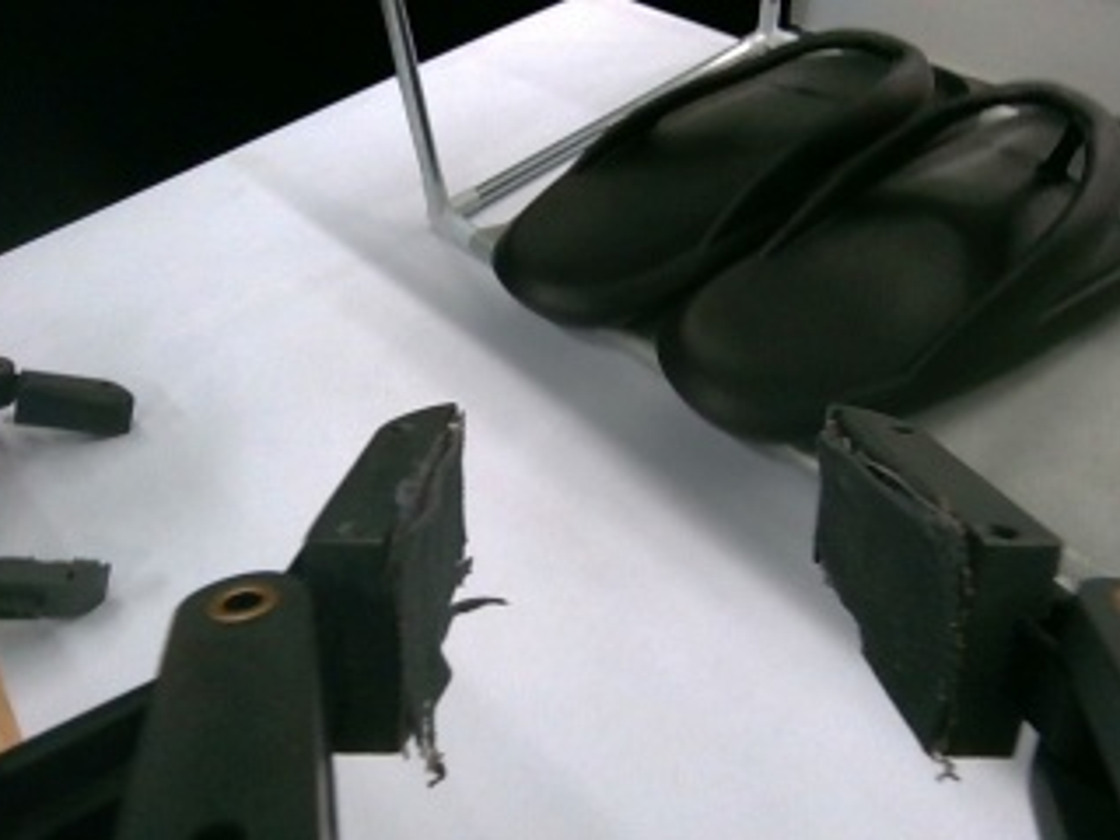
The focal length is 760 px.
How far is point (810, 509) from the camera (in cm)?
26.9
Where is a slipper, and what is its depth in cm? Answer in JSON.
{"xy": [1016, 211], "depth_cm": 30.6}
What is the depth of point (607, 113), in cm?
44.3
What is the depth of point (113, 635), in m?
0.26
